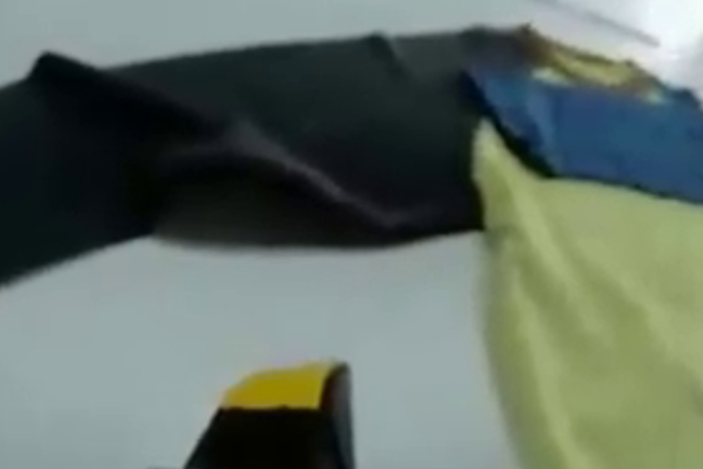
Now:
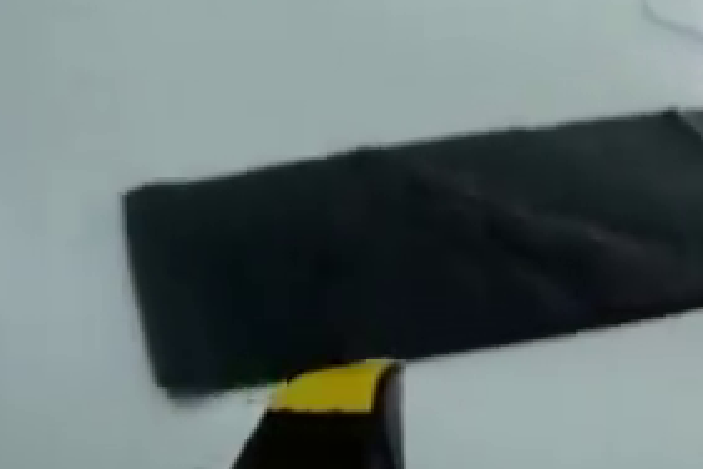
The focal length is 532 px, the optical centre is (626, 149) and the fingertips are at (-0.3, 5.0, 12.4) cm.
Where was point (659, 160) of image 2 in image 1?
[344, 83]
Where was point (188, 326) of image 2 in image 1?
out of view
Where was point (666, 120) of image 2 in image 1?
[369, 43]
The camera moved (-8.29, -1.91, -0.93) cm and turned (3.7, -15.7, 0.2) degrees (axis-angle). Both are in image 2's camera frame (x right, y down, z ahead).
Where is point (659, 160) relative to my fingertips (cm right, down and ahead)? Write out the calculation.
Same point in image 1: (344, 83)
Lens distortion: too large to triangulate
Estimated depth ≈ 30.3 cm
Right of the camera = (x - centre x) · depth / focal length = (659 - 626) · 30.3 / 532 = 1.9 cm
Down from the camera = (y - centre y) · depth / focal length = (160 - 149) · 30.3 / 532 = 0.6 cm
From the fingertips = (right, down, depth) - fingertips = (1.9, 0.6, 30.3) - (-0.3, 5.0, 12.4) = (2.2, -4.4, 17.9) cm
Between the fingers? no
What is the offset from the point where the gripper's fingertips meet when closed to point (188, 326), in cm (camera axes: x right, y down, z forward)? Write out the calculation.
Same point in image 1: out of view, so can't triangulate
Estimated depth ≈ 11.9 cm
Right of the camera ≈ -14.0 cm
Down from the camera ≈ 5.7 cm
From the fingertips = (right, down, depth) - fingertips = (-14.0, 5.7, 11.9) - (-0.3, 5.0, 12.4) = (-13.7, 0.7, -0.5) cm
Between the fingers? no
